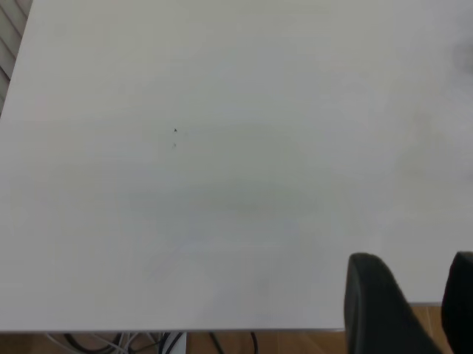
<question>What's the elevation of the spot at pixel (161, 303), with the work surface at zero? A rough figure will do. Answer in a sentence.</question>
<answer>Measured up from the work surface, the spot at pixel (161, 303) is at 0 cm.</answer>
